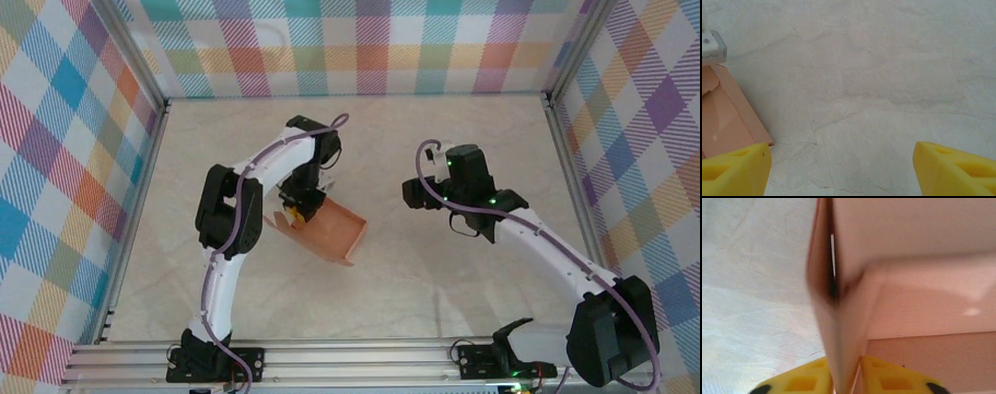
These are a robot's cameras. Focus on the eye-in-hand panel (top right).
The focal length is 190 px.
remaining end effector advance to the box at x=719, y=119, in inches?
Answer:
around 6.4in
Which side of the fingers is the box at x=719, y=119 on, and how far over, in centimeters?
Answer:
18.3cm to the left
